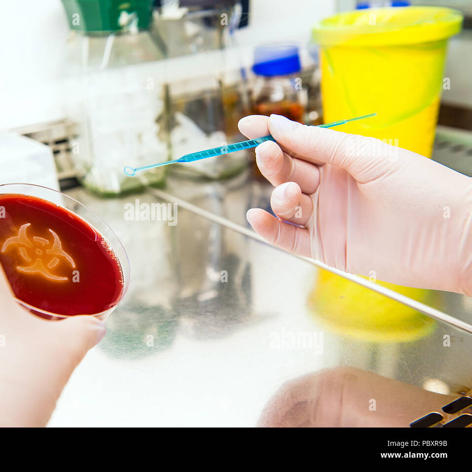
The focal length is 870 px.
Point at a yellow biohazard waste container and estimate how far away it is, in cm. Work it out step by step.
Location: (386, 70)
Edge pixels: (386, 8), (386, 141)
Apparent size = 141 - 8 = 133 px
Actual size ≈ 15.2 cm
Distance from the camera = focal length * actual size / apparent size = 870 * 15.2 / 133 = 99.4 cm
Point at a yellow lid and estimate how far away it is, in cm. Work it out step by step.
Location: (388, 27)
Edge pixels: (313, 31), (461, 21)
Apparent size = sqrt((461 - 313)^2 + (31 - 21)^2) = 148 px
Actual size ≈ 16.8 cm
Distance from the camera = focal length * actual size / apparent size = 870 * 16.8 / 148 = 98.8 cm
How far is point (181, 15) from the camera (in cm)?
111.1
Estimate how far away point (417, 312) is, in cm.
84.3
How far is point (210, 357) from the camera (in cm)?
78.2
